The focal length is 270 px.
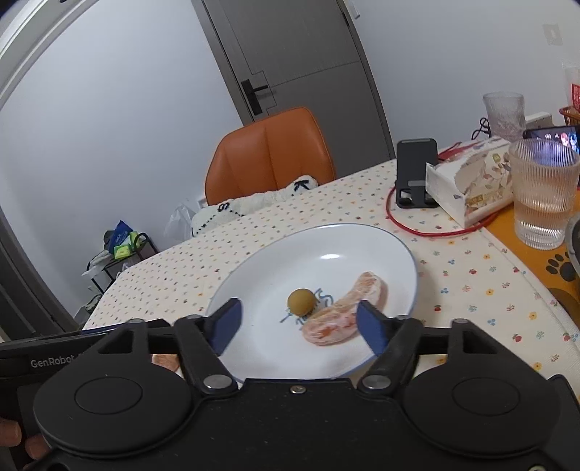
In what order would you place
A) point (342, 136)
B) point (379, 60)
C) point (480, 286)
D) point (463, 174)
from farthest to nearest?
point (342, 136) → point (379, 60) → point (463, 174) → point (480, 286)

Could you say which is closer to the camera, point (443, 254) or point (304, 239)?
point (443, 254)

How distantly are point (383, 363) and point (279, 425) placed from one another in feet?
0.112

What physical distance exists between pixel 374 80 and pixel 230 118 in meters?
0.960

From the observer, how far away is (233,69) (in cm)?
139.0

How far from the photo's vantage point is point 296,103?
5.053 feet

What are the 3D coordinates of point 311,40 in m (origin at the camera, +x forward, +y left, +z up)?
(1.345, -0.084, 1.235)

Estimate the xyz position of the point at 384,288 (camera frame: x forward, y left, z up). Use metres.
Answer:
(0.240, -0.080, -0.046)

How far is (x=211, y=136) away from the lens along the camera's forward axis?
1.595 meters

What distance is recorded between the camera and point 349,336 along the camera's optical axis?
21.5 centimetres

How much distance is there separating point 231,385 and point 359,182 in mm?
478

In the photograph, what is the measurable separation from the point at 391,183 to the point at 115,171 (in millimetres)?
1918

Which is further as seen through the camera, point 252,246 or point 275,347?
point 252,246

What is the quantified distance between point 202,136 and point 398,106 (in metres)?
1.222

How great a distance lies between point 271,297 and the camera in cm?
29.7

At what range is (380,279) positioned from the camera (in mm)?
248

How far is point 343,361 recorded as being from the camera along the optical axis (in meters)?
0.195

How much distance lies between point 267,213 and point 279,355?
343mm

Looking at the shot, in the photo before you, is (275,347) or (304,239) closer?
(275,347)

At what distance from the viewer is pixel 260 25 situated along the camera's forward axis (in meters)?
1.267

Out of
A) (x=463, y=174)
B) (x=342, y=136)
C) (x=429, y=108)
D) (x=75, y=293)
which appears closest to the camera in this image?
(x=463, y=174)

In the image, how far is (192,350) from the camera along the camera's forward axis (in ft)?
0.229

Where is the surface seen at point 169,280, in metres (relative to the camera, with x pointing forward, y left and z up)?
(0.442, 0.231, -0.074)
